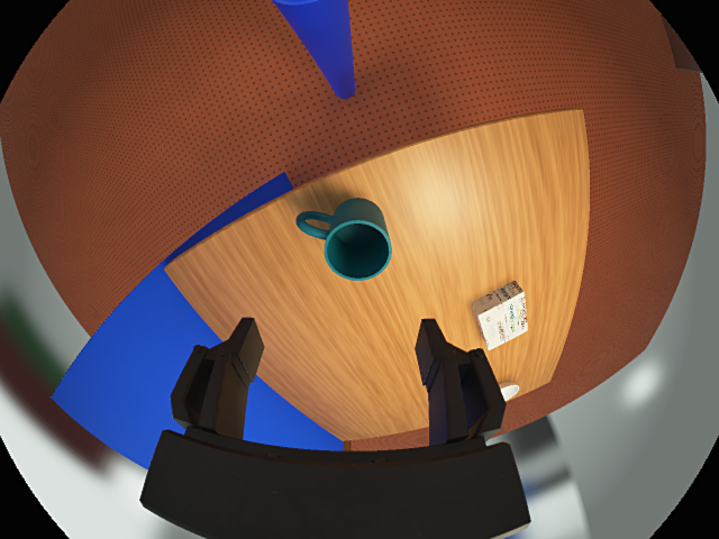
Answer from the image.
Q1. How far ahead of the fingertips, along the gripper's axis, is the box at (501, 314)?
A1. About 6.3 in, forward only.

Q2. tcp to the mug along the approach axis, how far
A2. That'd be 7.6 in.

Q3. do i go right to grab the box? True or false?
A3. True.

Q4. would 5.7 in of forward travel leave the gripper short of the spot at (461, 204)
True or false?
A4. True.

Q5. Does aligning the hand with the spot at (461, 204) involve moving right? True or false?
A5. True.

Q6. Distance from the jaw tips to the spot at (448, 334) along the approach axis?
A6. About 7.7 in.

